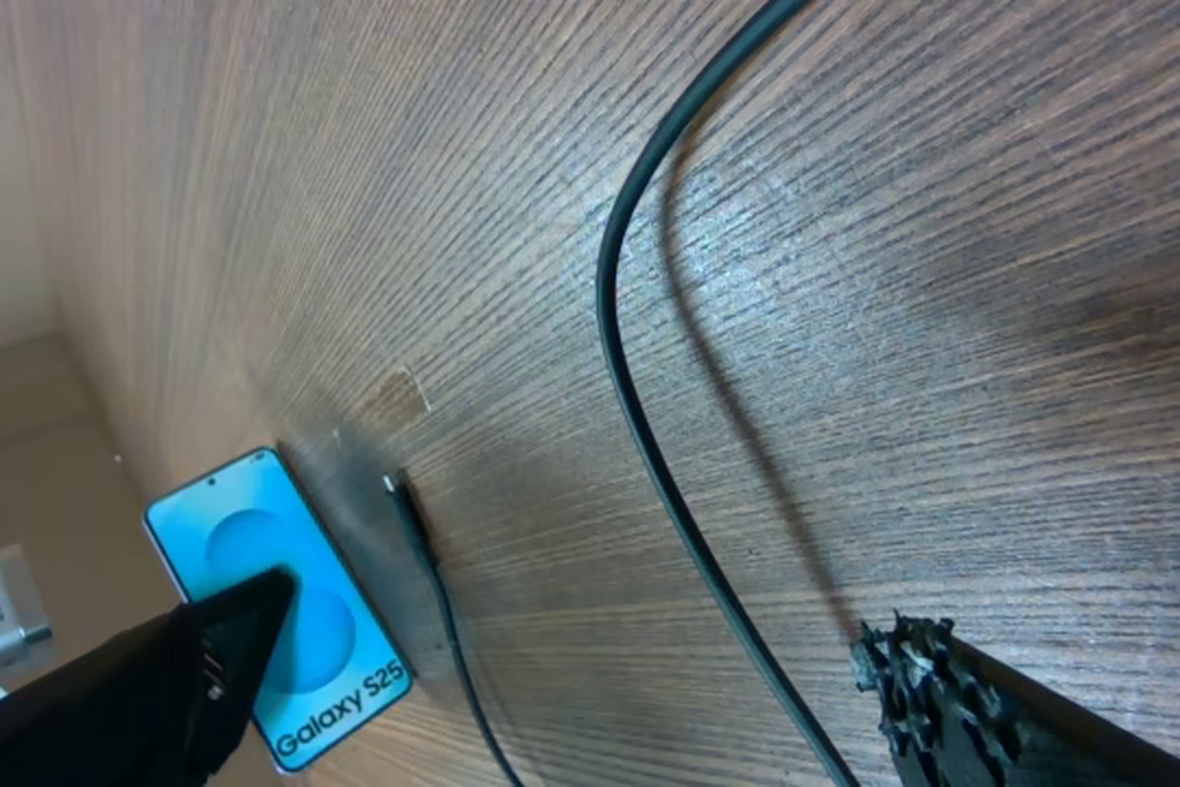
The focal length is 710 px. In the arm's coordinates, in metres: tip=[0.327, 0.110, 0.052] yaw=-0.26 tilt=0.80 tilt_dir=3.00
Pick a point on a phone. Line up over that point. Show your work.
Phone: at (232, 525)
Where the gripper would land: (791, 459)
Offset right in the image ≈ -0.244 m
Offset up in the image ≈ -0.144 m
Image right, in the arm's axes = (cos(yaw), sin(yaw)) = (cos(-0.26), sin(-0.26)) = (0.966, -0.257)
Image up, in the arm's axes = (-sin(yaw), cos(yaw)) = (0.257, 0.966)
Move = offset right · image right + offset up · image up = -0.244 · (0.966, -0.257) + (-0.144) · (0.257, 0.966) = (-0.273, -0.076) m
Goal = tip + move = (0.327, 0.110) + (-0.273, -0.076) = (0.054, 0.034) m
Length of the move = √((-0.273)² + (-0.076)²) = 0.283 m
Lined up before the move (within 0.02 m)? 0.283 ≥ 0.02, so no
